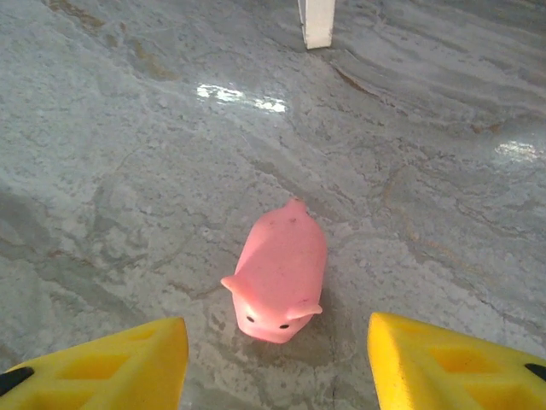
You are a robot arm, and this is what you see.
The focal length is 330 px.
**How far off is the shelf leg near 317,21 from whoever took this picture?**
The z-distance from the camera to the shelf leg near 317,21 is 13.9 centimeters.

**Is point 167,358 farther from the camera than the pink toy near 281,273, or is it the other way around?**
Out of point 167,358 and the pink toy near 281,273, the one further from the camera is the pink toy near 281,273.

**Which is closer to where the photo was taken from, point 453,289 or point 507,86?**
In the comparison between point 453,289 and point 507,86, the closer to the camera is point 453,289.

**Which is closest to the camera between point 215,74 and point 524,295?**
Weighing point 215,74 against point 524,295 for camera distance, the nearer is point 524,295.

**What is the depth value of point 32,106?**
The distance from the camera to point 32,106 is 16.2 centimeters.

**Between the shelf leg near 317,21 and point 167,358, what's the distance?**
Point 167,358 lies at a distance from the shelf leg near 317,21 of about 13.6 centimeters.

